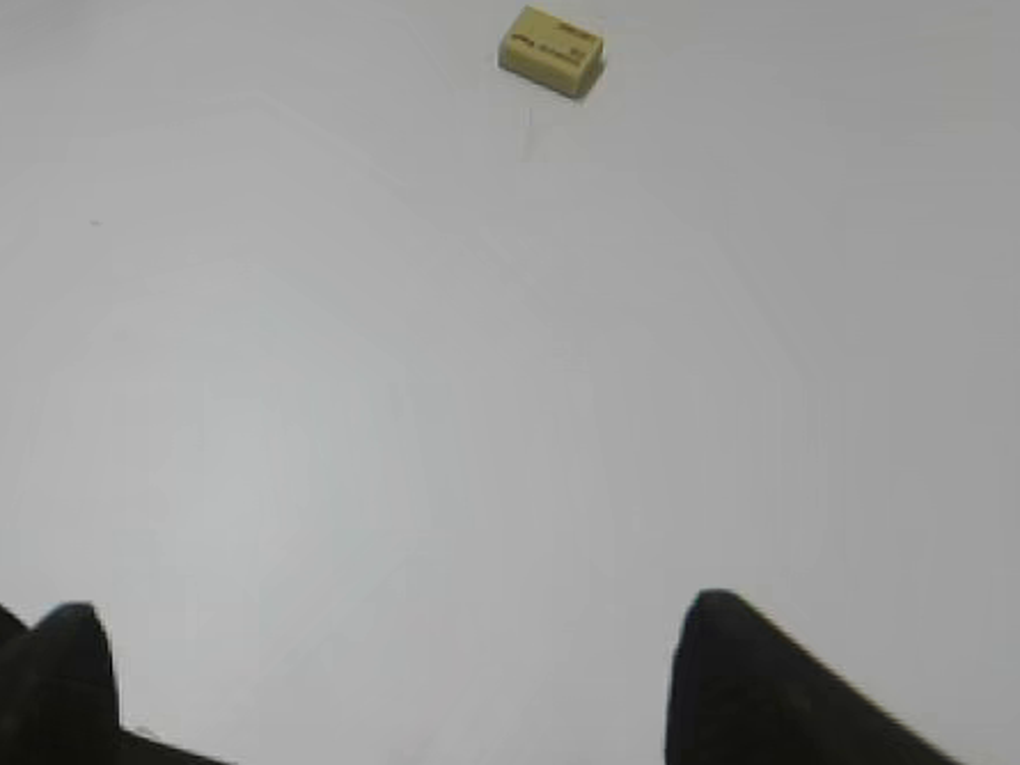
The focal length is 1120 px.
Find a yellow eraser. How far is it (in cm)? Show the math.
Position in the image: (546, 46)
Edge pixels: (508, 33), (596, 71)
Span in the image = sqrt((596 - 508)**2 + (71 - 33)**2) = 96 px
Real span ~ 3.4 cm
Distance = focal length * real span / span in the image = 1120 * 3.4 / 96 = 39.7 cm
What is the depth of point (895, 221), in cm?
37.8
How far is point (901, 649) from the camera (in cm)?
31.8
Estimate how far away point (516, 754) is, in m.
0.305
